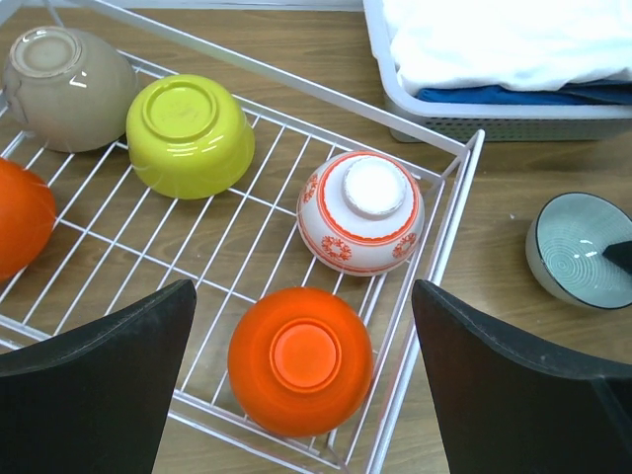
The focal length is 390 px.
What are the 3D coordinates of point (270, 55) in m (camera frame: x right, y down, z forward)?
(-0.058, -0.222, 0.459)

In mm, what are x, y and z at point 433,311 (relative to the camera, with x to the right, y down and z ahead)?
(37, 22, 124)

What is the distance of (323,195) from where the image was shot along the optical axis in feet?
1.007

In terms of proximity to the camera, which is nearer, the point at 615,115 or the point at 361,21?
the point at 615,115

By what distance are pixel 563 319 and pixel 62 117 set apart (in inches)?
19.42

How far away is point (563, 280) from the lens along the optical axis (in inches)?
14.76

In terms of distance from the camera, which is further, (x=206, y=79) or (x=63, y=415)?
(x=206, y=79)

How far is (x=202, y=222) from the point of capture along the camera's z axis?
1.249 ft

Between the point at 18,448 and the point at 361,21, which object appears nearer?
the point at 18,448

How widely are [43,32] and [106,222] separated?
16.4cm

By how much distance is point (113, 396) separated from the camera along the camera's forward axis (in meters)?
0.093

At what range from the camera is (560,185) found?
43.8 cm

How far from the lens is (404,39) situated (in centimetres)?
35.7

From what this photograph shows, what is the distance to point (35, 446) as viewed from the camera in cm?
6.8

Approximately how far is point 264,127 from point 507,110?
24.2 centimetres

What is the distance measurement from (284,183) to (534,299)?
0.924 feet

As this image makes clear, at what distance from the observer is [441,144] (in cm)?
31.8
